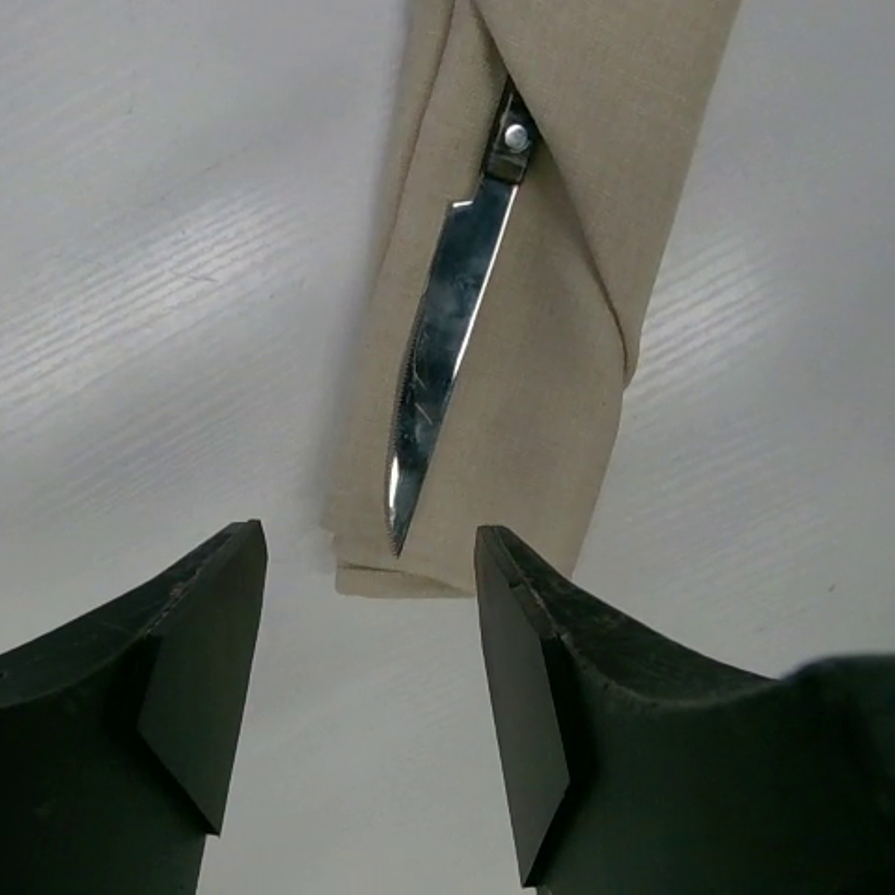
1. How far forward must the end effector still travel before its fingertips draw level with the beige napkin at (612, 75)? [centimeters] Number only.
12.3
2. What is the Euclidean distance from the gripper fingertips to the knife at (476, 222)? [centimeters] Number only.
11.1
3. Is the beige napkin at (612, 75) positioned to the left or right of the gripper in this frame?
right
